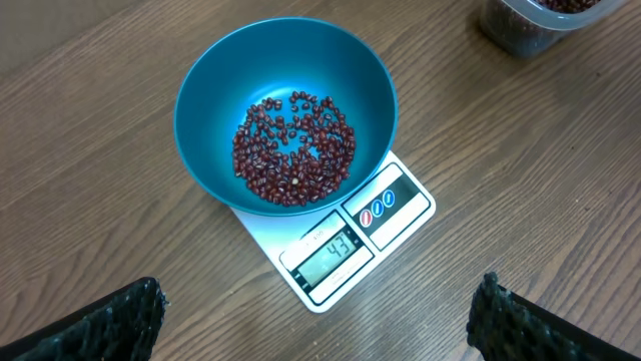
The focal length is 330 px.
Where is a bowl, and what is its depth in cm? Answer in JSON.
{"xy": [283, 55], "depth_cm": 29.6}
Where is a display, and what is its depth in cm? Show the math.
Location: (337, 250)
Endpoints: (305, 277), (349, 239)
Apparent size = √((349 − 305)² + (277 − 239)²) = 58 px
Real size ≈ 5.1 cm
Depth = focal length × real size ÷ apparent size = 330 × 5.1 ÷ 58 = 29.0 cm
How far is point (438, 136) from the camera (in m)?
0.344
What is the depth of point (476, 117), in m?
0.349
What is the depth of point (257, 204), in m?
0.273
